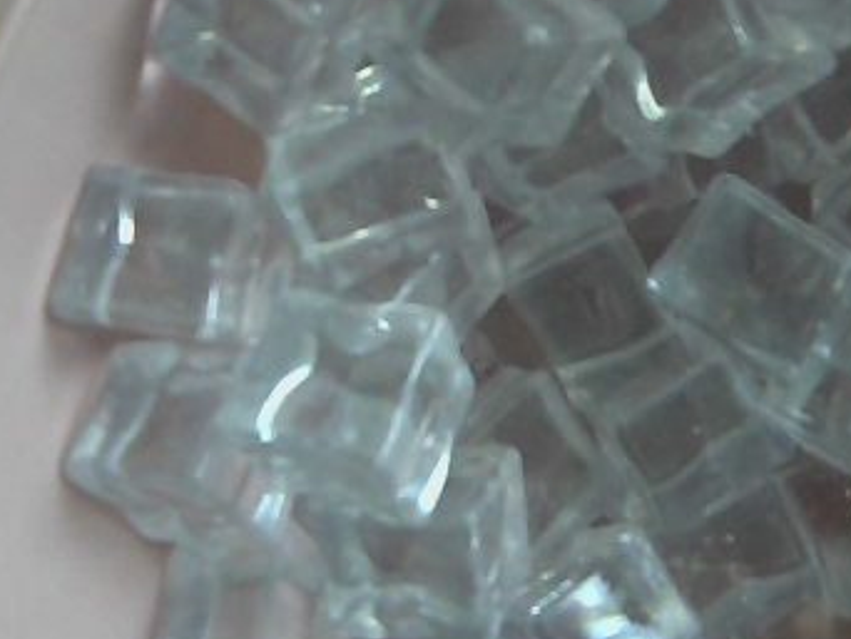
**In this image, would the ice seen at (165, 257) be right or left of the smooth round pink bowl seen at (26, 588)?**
right

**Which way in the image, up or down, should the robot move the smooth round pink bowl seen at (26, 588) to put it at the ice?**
up

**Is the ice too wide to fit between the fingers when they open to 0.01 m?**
yes

